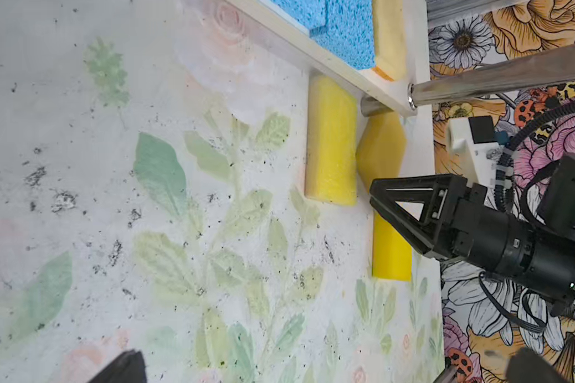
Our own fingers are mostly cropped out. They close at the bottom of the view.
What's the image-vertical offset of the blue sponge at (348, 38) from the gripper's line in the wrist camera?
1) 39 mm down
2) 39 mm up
2

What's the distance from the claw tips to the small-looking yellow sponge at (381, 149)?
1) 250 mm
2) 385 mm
2

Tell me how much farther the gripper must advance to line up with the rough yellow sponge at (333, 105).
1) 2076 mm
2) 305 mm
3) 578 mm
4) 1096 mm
2

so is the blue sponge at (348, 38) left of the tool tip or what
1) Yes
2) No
2

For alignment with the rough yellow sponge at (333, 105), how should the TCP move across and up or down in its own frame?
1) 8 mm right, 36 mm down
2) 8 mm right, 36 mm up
1

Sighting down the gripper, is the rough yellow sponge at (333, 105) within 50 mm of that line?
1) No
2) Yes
2

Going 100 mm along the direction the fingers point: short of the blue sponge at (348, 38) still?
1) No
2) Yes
2

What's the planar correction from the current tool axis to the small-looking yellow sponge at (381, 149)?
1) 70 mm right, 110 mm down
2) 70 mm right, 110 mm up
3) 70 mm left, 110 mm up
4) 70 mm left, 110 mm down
1

